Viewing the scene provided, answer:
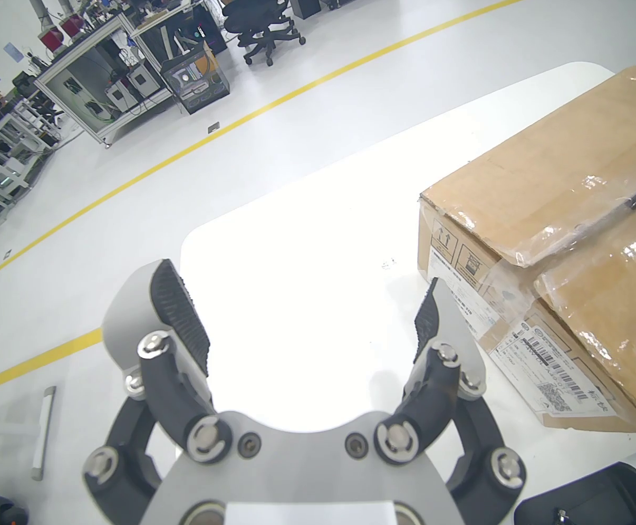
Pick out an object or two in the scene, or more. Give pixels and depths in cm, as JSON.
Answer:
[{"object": "white table", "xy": [295, 240], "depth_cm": 48.7}, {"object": "cardboard box", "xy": [532, 186], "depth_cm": 22.8}]

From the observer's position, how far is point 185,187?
1.831 m

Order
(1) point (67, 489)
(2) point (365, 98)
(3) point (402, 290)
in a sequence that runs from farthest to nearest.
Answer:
(2) point (365, 98) > (1) point (67, 489) > (3) point (402, 290)

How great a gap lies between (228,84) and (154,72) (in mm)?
831

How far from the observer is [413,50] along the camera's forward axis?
182.9 centimetres

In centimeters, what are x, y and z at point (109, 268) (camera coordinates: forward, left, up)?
(163.9, 145.8, -4.2)

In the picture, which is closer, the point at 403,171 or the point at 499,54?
the point at 403,171

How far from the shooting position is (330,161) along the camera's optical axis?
149.2 centimetres

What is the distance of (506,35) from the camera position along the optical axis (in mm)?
1634

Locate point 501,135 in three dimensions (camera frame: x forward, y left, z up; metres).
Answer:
(0.463, -0.338, 0.234)

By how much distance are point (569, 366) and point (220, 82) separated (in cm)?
305.9

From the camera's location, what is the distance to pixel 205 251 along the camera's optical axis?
548 millimetres

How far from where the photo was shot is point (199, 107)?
2.435 meters

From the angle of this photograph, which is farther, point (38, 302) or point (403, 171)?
point (38, 302)

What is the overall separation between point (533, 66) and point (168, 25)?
2.961 metres

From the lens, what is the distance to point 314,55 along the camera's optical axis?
2270mm

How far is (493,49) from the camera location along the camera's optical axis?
158.9 cm

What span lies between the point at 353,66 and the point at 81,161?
11.091 ft
